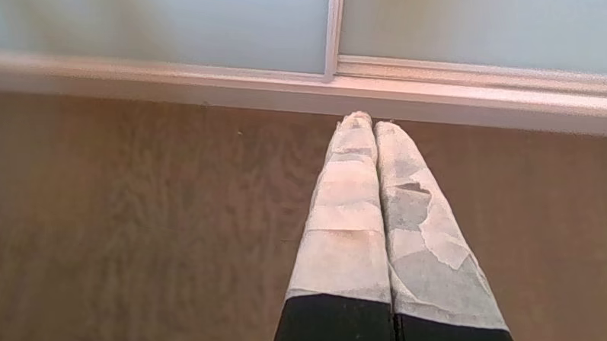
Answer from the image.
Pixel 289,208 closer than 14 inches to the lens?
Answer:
nope
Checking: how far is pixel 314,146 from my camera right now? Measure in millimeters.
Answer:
Somewhere near 812 millimeters.
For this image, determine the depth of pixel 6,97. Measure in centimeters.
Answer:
About 85.0 centimeters from the camera.
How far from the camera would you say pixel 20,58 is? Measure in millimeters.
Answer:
About 798 millimeters from the camera.
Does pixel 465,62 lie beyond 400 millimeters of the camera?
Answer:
yep
